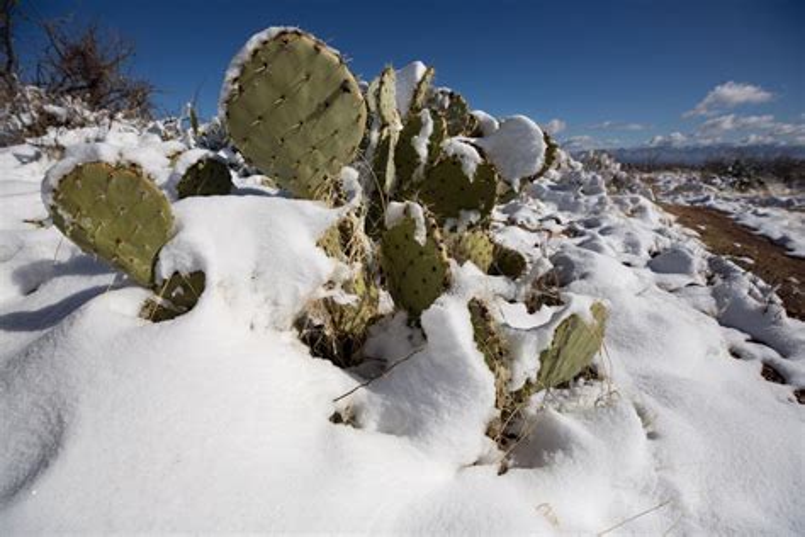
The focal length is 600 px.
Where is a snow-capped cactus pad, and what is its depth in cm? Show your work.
Location: (294, 109)
Edges: (262, 33), (325, 192)
Apparent size = √((325 − 262)² + (192 − 33)²) = 171 px
Actual size ≈ 25.0 cm
Depth = focal length × actual size ÷ apparent size = 600 × 25.0 ÷ 171 = 87.7 cm
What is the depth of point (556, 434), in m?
0.809
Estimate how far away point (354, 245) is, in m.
0.944
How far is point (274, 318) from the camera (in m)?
0.819
